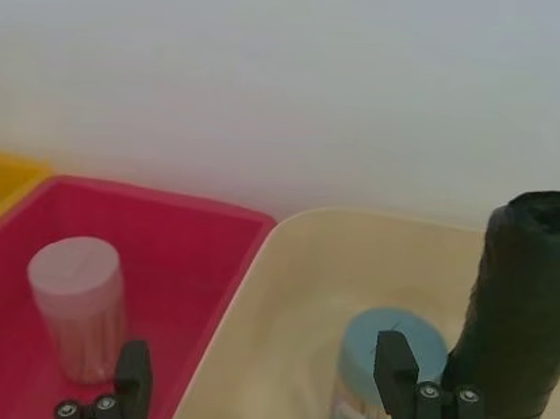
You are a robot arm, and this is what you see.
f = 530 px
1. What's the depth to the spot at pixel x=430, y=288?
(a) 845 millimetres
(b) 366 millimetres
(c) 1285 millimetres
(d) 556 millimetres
b
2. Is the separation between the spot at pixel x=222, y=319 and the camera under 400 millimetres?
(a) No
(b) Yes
b
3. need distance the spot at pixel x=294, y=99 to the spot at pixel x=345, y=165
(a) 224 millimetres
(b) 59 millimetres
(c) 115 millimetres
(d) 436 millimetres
b
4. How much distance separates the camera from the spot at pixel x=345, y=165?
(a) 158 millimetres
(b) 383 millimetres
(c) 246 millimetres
b
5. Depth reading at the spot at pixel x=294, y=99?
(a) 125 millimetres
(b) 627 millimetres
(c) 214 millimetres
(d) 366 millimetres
d
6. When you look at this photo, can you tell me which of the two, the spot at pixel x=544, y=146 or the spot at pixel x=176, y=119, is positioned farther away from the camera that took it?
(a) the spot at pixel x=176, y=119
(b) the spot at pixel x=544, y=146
a
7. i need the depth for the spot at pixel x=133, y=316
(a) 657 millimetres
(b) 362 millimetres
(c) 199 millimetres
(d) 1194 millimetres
b
